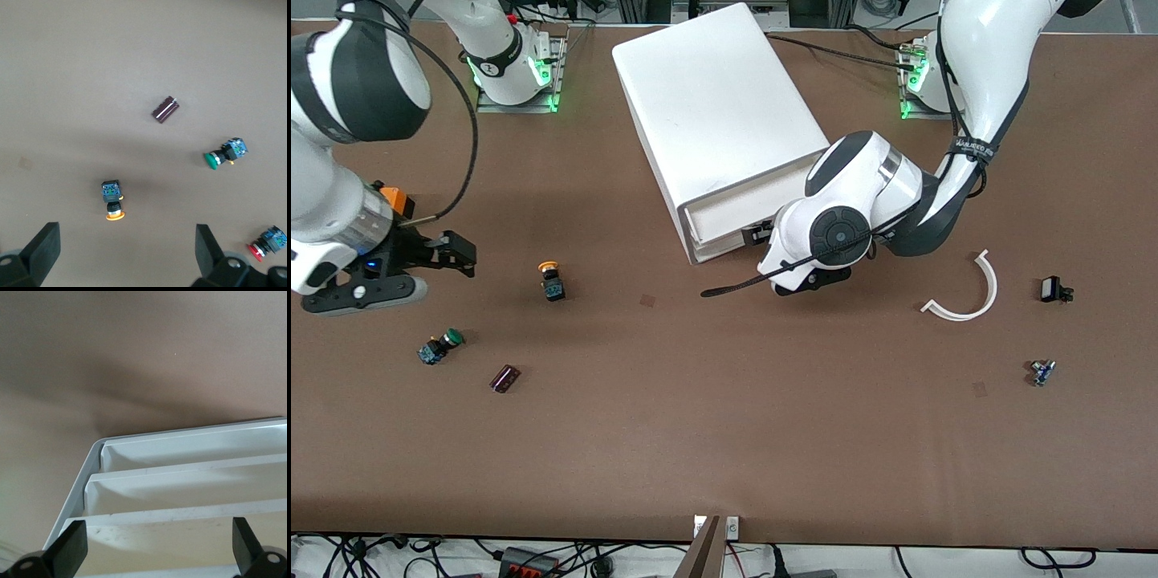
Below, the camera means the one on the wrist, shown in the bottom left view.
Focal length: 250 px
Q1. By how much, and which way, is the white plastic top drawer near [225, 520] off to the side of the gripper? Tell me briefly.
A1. From here, 5 cm to the right.

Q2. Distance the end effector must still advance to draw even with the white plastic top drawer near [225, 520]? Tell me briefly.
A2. 4 cm or so.

